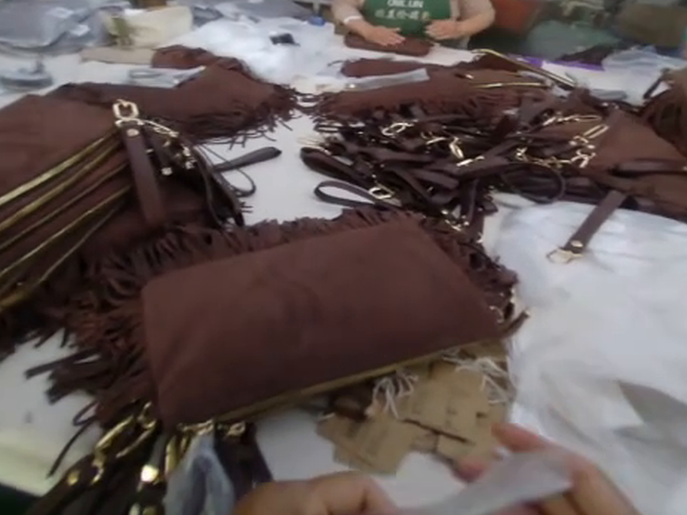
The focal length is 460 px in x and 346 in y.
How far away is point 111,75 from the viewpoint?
3.117 feet

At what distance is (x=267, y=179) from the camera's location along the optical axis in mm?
707

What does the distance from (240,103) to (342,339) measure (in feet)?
2.345

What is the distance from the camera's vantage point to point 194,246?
488 millimetres

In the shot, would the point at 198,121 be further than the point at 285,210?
Yes

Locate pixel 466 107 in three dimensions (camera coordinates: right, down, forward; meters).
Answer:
(0.259, -0.409, 0.915)

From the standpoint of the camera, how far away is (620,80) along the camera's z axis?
124.7 cm

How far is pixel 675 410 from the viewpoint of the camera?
476mm

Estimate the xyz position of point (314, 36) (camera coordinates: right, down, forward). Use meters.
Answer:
(-0.083, -0.834, 1.174)

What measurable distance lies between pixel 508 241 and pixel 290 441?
37.3 centimetres

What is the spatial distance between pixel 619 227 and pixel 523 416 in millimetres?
336

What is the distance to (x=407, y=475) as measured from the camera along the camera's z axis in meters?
0.403

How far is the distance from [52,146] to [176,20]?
109.2 cm

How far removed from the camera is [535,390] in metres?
0.458

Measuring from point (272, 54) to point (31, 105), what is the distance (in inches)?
26.79

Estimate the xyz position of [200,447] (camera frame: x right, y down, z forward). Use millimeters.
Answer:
(-93, 153, 348)

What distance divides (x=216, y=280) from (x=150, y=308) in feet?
0.191

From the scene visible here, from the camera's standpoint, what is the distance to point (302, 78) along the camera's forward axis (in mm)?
1123

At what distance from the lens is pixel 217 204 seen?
1.914 ft
